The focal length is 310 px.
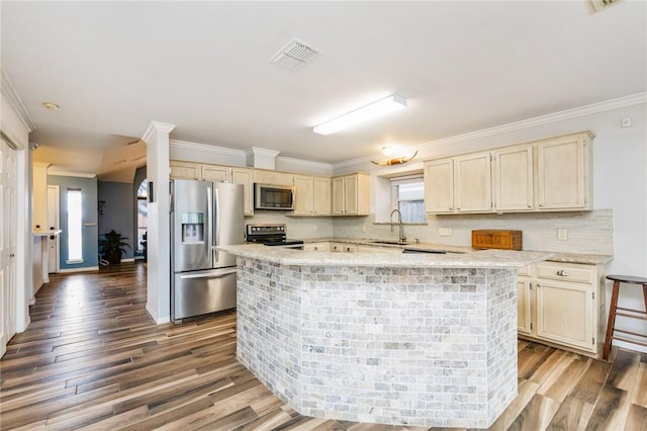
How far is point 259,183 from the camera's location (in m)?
4.98

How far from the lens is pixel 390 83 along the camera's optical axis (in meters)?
2.71

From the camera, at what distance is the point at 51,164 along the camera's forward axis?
655 cm

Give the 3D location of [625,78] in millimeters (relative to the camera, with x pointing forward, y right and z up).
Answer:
(2639, 2537, 1151)

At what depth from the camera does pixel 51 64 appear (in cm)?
232

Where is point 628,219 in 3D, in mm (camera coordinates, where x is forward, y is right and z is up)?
(3055, 2966, -34)

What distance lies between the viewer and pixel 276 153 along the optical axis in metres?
5.33

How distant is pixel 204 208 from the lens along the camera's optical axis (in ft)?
13.4

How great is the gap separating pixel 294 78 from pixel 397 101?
3.29 ft

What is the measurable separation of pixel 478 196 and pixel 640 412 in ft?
7.84

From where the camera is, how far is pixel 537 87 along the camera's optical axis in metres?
2.78

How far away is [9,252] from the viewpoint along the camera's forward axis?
3.22 meters

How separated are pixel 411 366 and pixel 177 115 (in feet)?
11.0

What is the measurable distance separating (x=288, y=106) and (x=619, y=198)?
3.42 metres

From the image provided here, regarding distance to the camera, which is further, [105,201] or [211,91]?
[105,201]

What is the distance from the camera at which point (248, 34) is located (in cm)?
199

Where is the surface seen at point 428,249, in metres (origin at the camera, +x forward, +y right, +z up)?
(4.08, 1.36, -0.44)

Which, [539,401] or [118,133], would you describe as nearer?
[539,401]

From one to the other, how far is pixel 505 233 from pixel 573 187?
0.80 metres

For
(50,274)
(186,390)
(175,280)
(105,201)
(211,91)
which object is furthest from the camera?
(105,201)

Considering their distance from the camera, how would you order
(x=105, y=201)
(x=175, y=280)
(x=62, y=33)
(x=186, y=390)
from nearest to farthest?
(x=62, y=33), (x=186, y=390), (x=175, y=280), (x=105, y=201)

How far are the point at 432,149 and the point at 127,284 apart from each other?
6.15m
